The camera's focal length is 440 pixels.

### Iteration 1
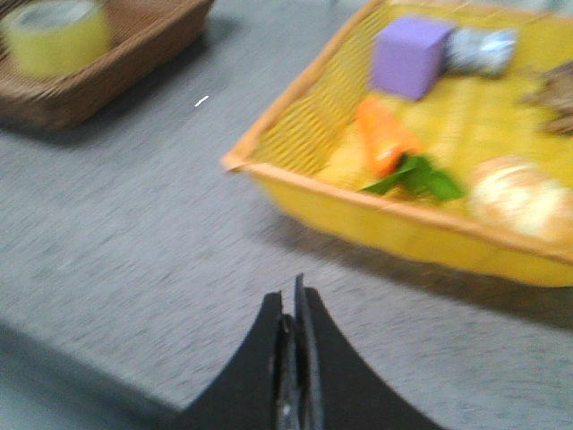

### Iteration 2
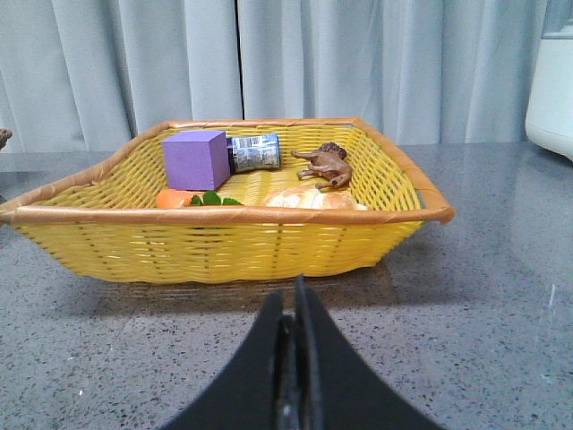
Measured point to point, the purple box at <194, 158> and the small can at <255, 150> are 9.4 centimeters apart.
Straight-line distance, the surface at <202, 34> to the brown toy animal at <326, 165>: 34.1 centimeters.
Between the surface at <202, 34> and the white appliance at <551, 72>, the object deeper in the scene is the surface at <202, 34>.
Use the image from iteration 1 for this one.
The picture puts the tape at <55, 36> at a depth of 48.8 centimeters.
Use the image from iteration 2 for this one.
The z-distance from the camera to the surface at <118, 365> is 26.0 centimeters.
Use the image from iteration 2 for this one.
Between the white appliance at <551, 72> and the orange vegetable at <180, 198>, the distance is 53.5 centimeters.
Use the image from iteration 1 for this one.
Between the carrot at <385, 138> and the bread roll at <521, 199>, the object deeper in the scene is the carrot.
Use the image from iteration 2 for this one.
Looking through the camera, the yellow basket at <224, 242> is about 27.9 centimeters away.
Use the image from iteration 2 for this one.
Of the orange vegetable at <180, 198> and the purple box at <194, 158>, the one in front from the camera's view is the orange vegetable.
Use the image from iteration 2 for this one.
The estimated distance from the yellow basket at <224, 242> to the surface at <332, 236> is 6.9 centimeters.
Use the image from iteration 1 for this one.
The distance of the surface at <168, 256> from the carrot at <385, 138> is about 19.8 centimeters.
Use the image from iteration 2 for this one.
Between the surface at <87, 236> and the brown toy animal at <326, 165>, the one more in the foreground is the surface at <87, 236>.
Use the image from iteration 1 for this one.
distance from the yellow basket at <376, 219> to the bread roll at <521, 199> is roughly 9.9 centimeters
